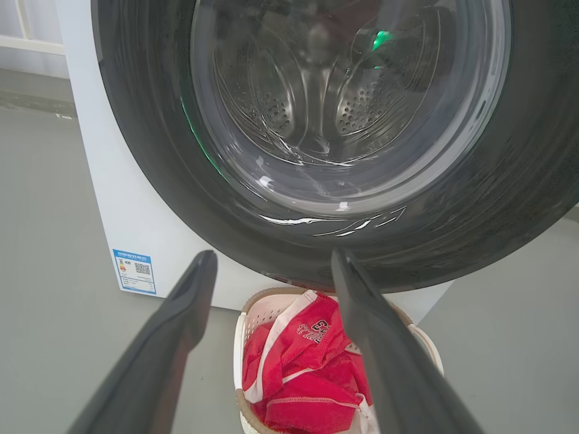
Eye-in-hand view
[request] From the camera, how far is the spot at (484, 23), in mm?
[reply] Approx. 283 millimetres.
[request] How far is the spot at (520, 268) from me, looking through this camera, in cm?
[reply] Approx. 88.8 centimetres.
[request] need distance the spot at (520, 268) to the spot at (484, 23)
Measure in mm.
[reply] Approx. 846 millimetres.
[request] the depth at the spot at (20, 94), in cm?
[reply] Approx. 96.1 centimetres.
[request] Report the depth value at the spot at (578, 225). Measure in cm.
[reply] Approx. 116.1 centimetres.
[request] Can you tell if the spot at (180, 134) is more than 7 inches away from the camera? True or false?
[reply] True.
